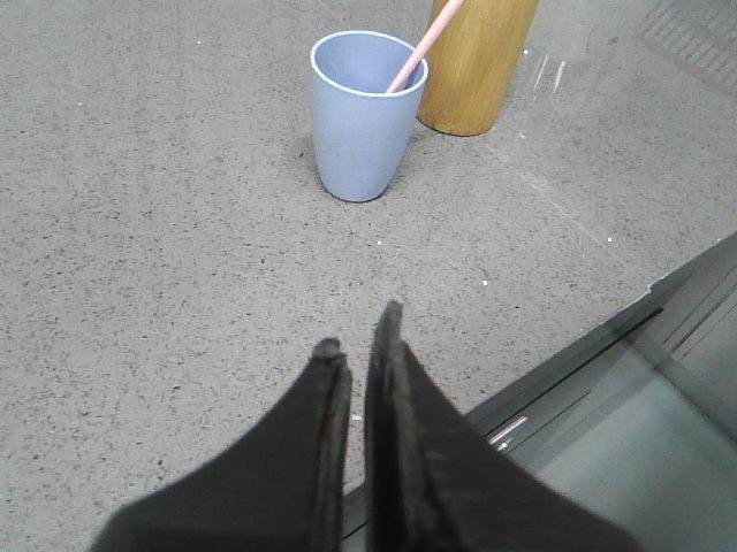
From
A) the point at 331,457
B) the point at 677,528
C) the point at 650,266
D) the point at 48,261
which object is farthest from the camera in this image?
the point at 677,528

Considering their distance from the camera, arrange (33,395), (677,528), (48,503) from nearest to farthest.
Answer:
(48,503)
(33,395)
(677,528)

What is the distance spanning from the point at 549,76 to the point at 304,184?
0.316 meters

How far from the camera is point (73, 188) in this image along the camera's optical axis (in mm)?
411

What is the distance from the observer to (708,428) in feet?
4.404

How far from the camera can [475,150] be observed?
498 mm

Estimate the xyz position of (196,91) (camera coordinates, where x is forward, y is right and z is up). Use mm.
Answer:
(507, -155, 142)

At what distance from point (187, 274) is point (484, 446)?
323mm

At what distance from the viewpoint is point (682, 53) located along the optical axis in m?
0.670

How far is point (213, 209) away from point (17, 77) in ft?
0.768

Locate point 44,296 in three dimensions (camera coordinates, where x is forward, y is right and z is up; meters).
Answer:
(0.349, -0.199, -0.028)

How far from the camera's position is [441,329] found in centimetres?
36.8

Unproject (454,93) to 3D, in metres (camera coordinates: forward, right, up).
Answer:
(0.480, 0.072, 0.133)

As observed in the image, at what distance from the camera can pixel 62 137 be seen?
0.445 metres

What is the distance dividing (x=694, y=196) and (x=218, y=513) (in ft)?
1.742

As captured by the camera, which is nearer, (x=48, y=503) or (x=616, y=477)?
(x=48, y=503)

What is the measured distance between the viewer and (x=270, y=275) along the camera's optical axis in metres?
0.379

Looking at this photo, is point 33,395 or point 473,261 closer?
point 33,395

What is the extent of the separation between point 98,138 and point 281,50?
207 millimetres

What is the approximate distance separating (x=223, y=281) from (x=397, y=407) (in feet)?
0.988

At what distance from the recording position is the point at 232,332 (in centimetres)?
34.7

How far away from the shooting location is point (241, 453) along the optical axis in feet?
0.248

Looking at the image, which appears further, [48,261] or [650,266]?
[650,266]
